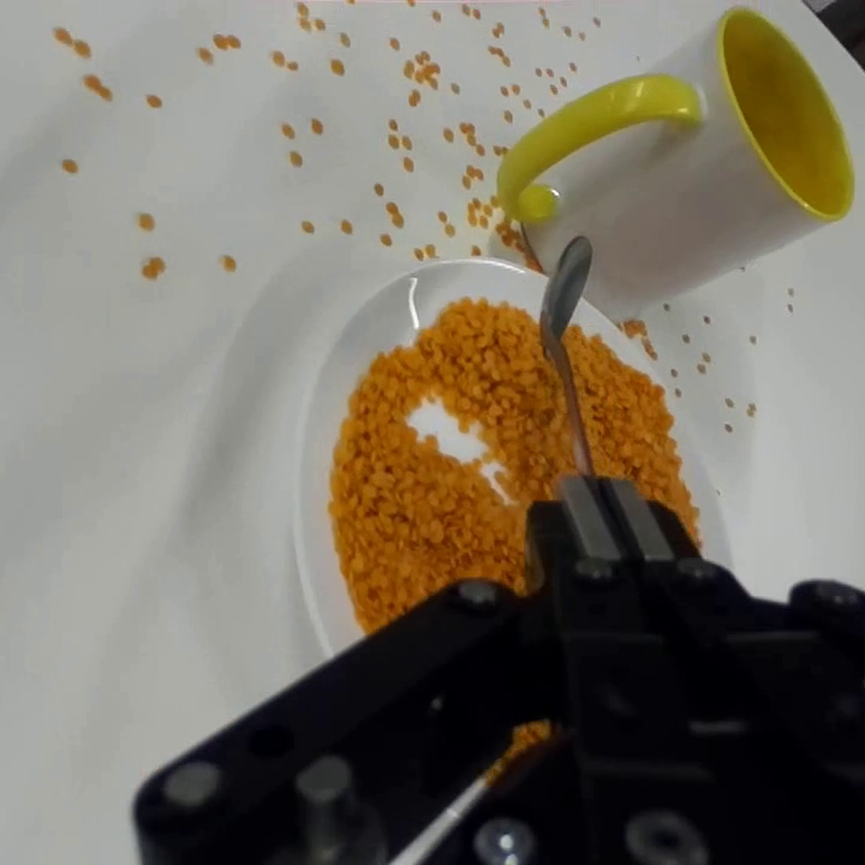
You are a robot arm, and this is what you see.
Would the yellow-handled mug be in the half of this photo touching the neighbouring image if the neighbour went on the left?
no
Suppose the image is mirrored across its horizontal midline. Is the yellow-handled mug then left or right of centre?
right
